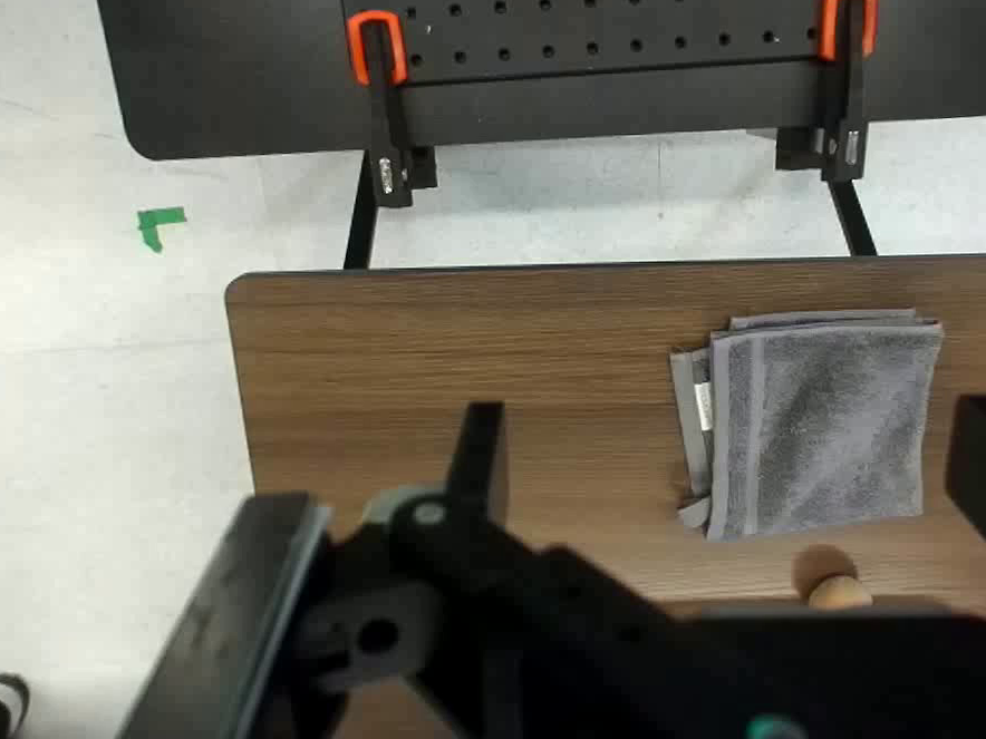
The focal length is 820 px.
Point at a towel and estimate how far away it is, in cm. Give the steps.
Pixel: (830, 426)
Endpoints: (682, 431), (926, 416)
Span in the image = √((926 - 682)² + (431 - 416)²) = 244 px
Physical span ≈ 17.5 cm
Distance = focal length × physical span / span in the image = 820 × 17.5 / 244 = 58.8 cm
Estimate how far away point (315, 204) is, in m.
1.323
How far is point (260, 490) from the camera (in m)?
0.642
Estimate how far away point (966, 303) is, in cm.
59.5
